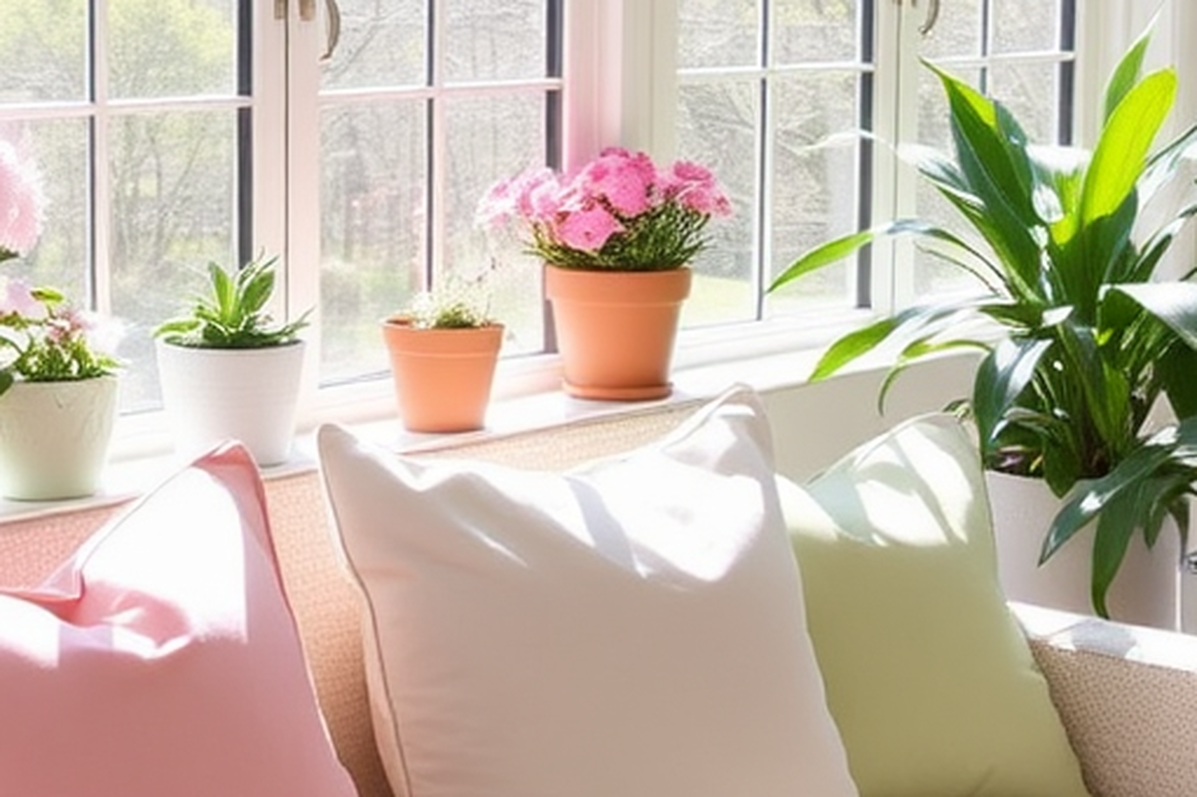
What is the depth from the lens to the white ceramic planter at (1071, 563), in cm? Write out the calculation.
Opposite edges: (993, 534), (1180, 568)
True size across the line of sight ~ 27.2 cm
Size in pixels = sqrt((1180 - 993)**2 + (568 - 534)**2) = 190 px
Focal length ~ 2730 px
Distance = focal length * true size / size in pixels = 2730 * 27.2 / 190 = 390.8 cm
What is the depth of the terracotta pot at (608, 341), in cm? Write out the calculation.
Opposite edges: (543, 285), (691, 285)
True size across the line of sight ~ 20.5 cm
Size in pixels = 691 - 543 = 148 px
Distance = focal length * true size / size in pixels = 2730 * 20.5 / 148 = 378.1 cm
